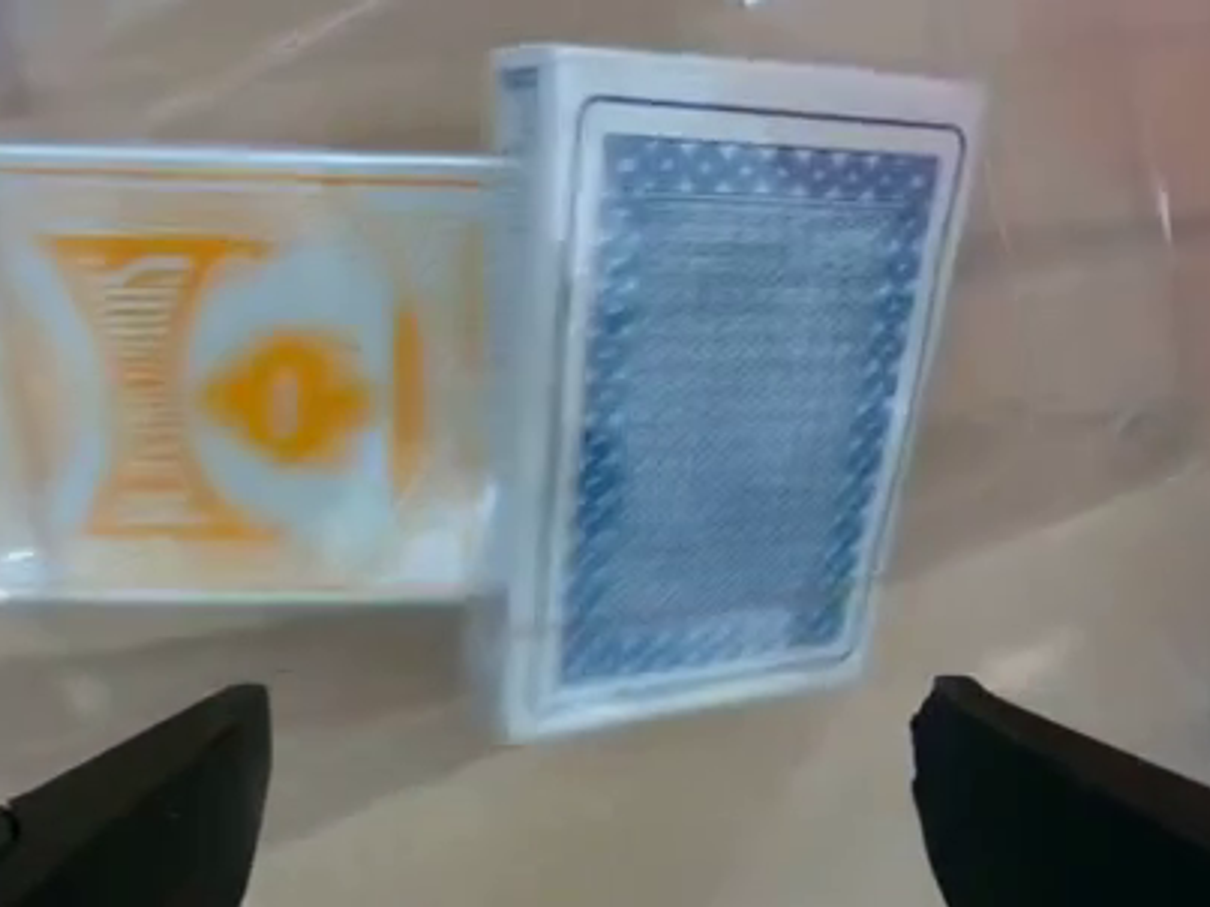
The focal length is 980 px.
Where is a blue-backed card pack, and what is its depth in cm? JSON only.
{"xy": [740, 190], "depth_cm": 12.5}
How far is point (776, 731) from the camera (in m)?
0.196
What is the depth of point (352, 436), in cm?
14.3
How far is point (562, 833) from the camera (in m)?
0.205
